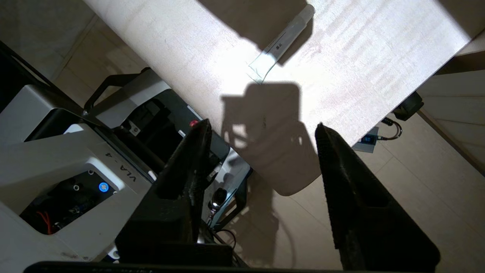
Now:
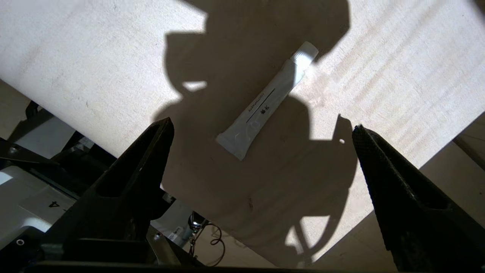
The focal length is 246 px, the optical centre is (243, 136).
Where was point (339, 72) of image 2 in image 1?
[331, 29]
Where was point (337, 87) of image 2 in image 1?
[330, 40]
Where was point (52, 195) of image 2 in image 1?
[108, 149]
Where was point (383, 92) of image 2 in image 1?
[363, 45]
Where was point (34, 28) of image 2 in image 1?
out of view
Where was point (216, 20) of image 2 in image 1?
out of view
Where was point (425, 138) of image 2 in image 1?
[398, 83]
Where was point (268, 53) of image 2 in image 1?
[283, 13]
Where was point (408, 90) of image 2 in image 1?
[382, 45]
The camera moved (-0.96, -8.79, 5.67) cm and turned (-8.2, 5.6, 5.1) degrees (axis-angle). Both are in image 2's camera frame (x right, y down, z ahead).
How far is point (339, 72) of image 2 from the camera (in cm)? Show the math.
Same point in image 1: (331, 29)
Lens distortion: small
Corrected for the turn = (331, 29) rotated by (8.2, -5.6, -5.1) degrees = (299, -19)
Disparity in y = -19 − 72 = -91 px
Pixels from centre = -19 − 136 = -155 px
Depth = (focal length × move down − pixels from centre × move ahead) ÷ disparity = (246 × (-8.79) − (-155) × 5.67) ÷ (-91) = (-2162.34 − (-878.85)) ÷ (-91) = -1283.49 ÷ (-91) = 14.1 cm
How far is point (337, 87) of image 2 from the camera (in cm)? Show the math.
Same point in image 1: (330, 40)
Lens distortion: small
Corrected for the turn = (330, 40) rotated by (8.2, -5.6, -5.1) degrees = (298, -7)
Disparity in y = -7 − 87 = -94 px
Pixels from centre = -7 − 136 = -143 px
Depth = (focal length × move down − pixels from centre × move ahead) ÷ disparity = (246 × (-8.79) − (-143) × 5.67) ÷ (-94) = (-2162.34 − (-810.81)) ÷ (-94) = -1351.53 ÷ (-94) = 14.4 cm
